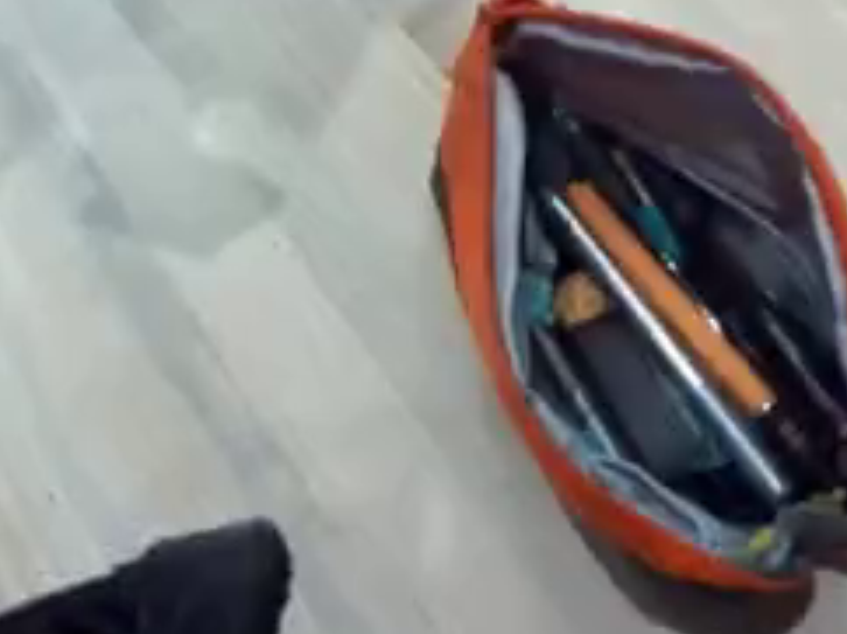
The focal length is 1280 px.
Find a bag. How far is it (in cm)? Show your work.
Location: (603, 99)
Edge pixels: (563, 7), (775, 585)
Apparent size = √((775 − 563)² + (585 − 7)²) = 616 px
Actual size ≈ 19.1 cm
Distance = focal length × actual size ÷ apparent size = 1280 × 19.1 ÷ 616 = 39.7 cm
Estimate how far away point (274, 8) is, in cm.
55.0
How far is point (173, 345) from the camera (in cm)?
49.2
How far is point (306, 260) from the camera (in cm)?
49.8
